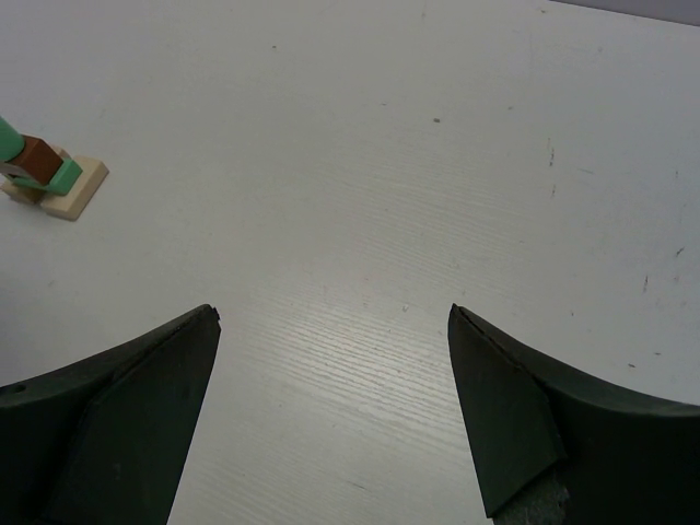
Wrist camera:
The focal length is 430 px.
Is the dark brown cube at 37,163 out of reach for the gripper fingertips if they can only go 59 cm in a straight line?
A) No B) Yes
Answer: A
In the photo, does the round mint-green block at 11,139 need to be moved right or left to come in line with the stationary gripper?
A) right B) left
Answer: A
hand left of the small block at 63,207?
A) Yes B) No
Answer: B
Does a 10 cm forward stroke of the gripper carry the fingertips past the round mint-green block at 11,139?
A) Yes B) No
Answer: B
